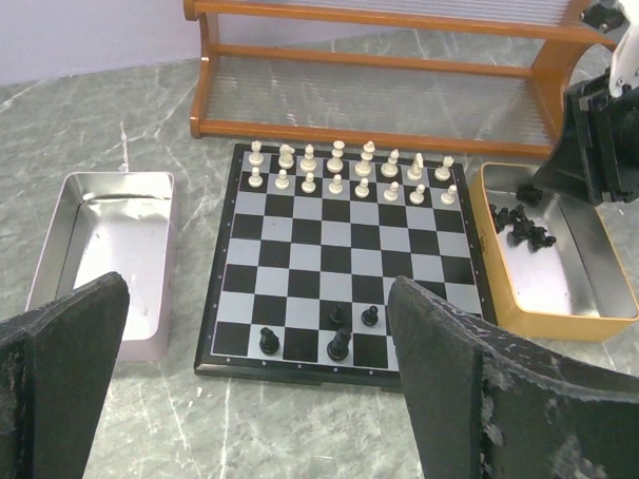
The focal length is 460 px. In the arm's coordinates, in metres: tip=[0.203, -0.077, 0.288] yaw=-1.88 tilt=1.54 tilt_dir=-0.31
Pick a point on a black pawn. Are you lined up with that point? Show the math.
Black pawn: pixel (268, 342)
Going straight down, the gripper lands at: (248, 456)
Gap right in the image ≈ 0.014 m
Gap up in the image ≈ 0.088 m
Image right, in the arm's axes = (cos(yaw), sin(yaw)) = (cos(-1.88), sin(-1.88)) = (-0.304, -0.953)
Image up, in the arm's axes = (-sin(yaw), cos(yaw)) = (0.953, -0.304)
Move = gap right * image right + gap up * image up = 0.014 * (-0.304, -0.953) + 0.088 * (0.953, -0.304) = (0.080, -0.040) m
New position = tip + move = (0.203, -0.077) + (0.080, -0.040) = (0.283, -0.117) m
Distance to move = sqrt(0.080^2 + (-0.040)^2) = 0.089 m
Lined up (within 0.02 m)? 0.089 >= 0.02, so no
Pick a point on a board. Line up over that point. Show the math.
Board: pixel (314, 251)
Going straight down, the gripper lands at: (248, 456)
Gap right in the image ≈ 0.059 m
Gap up in the image ≈ 0.192 m
Image right, in the arm's axes = (cos(yaw), sin(yaw)) = (cos(-1.88), sin(-1.88)) = (-0.304, -0.953)
Image up, in the arm's axes = (-sin(yaw), cos(yaw)) = (0.953, -0.304)
Move = gap right * image right + gap up * image up = 0.059 * (-0.304, -0.953) + 0.192 * (0.953, -0.304) = (0.165, -0.115) m
New position = tip + move = (0.203, -0.077) + (0.165, -0.115) = (0.368, -0.192) m
Distance to move = sqrt(0.165^2 + (-0.115)^2) = 0.201 m
Lined up before moving (within 0.02 m)? 0.201 >= 0.02, so no
